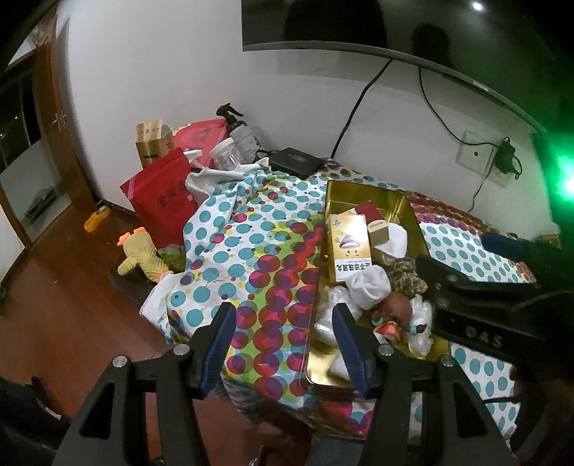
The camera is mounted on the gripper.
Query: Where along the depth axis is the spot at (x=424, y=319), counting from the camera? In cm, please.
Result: Depth: 20.0 centimeters.
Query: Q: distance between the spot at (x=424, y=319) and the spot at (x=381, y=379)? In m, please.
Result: Estimated: 0.187 meters.
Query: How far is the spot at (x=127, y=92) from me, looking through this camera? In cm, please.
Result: That's 58.5 centimeters.
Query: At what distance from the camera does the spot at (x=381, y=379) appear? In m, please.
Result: I'd estimate 0.063 meters.
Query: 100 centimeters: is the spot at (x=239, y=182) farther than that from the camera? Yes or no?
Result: no
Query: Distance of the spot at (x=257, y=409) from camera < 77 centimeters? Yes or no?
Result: yes
